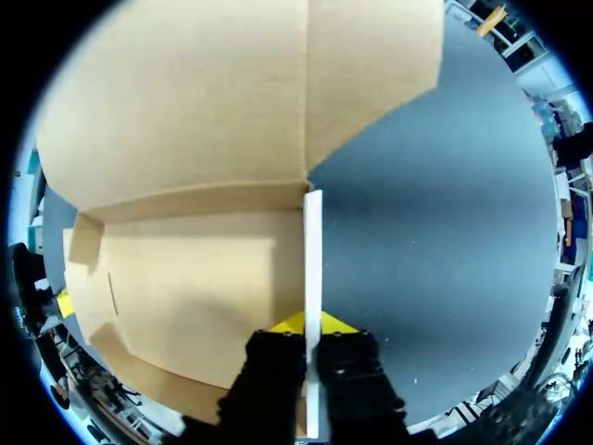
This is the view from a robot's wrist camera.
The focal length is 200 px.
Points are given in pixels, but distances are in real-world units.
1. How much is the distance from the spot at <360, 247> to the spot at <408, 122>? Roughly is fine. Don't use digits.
four inches
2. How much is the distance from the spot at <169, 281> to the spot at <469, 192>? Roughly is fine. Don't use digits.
nine inches
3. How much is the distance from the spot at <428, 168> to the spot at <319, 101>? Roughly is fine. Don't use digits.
three inches
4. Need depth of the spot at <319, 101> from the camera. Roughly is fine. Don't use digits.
four inches
